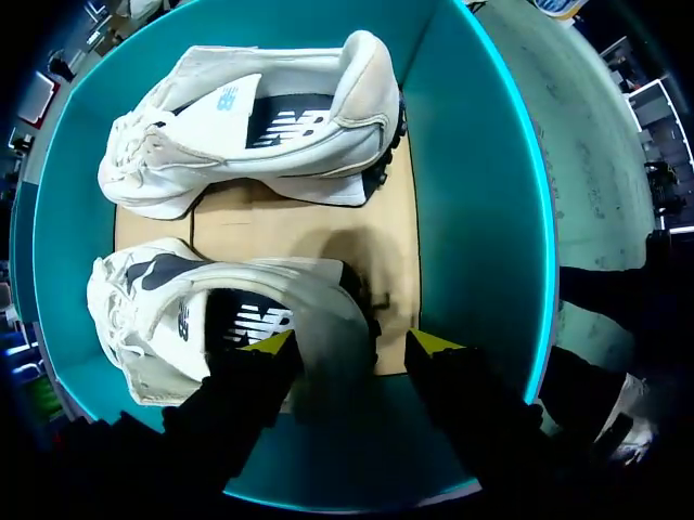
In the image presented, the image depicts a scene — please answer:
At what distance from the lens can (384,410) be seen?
13.8cm

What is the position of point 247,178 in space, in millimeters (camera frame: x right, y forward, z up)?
(-93, 184, 63)

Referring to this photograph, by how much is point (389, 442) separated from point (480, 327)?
0.090 meters

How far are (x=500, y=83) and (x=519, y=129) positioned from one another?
0.083 ft

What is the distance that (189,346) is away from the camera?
93 mm

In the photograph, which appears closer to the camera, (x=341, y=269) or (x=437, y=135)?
(x=437, y=135)

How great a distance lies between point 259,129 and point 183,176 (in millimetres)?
70

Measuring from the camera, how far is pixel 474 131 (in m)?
0.095

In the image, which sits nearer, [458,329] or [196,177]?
[196,177]

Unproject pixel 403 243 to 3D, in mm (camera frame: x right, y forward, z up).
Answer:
(45, 194, 5)

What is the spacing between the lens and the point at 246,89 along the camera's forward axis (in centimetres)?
10.3

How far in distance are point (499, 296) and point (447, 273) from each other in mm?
56

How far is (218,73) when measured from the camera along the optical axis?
0.098 meters

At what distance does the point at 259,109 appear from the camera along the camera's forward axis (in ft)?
0.467

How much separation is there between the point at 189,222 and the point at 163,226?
1.48 inches

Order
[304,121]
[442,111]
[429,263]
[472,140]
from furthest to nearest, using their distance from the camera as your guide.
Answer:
[429,263]
[304,121]
[442,111]
[472,140]

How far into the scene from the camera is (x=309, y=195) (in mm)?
171

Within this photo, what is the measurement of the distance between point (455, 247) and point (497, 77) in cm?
10.0

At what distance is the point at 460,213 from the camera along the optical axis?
12.2cm

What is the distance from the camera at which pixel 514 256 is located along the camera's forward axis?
7.7 centimetres

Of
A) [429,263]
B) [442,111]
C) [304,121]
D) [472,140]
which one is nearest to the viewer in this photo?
[472,140]

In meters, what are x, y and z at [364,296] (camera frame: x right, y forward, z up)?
(0.011, 0.190, -0.040)

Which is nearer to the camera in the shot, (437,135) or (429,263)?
(437,135)
